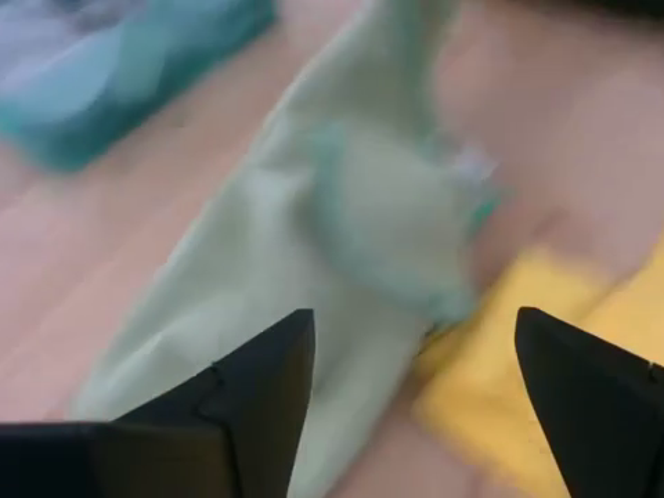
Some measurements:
Query: I want to know how far pixel <191, 353> is from the camera. Give it in millimetres. Number only.
Result: 218
Query: I need to know if pixel <613, 130> is closer than 700 millimeters to the camera.
Result: yes
Query: Quick one: depth of pixel <299, 386>? Give it in millimetres. Number only.
Result: 91
Query: Say the depth of pixel <530, 132>. Give it in millimetres. Number only.
Result: 287
Query: How far would I have to move to get from pixel <316, 43> to pixel <613, 130> in a straight line? Give it in millimetres. Number only.
Result: 239
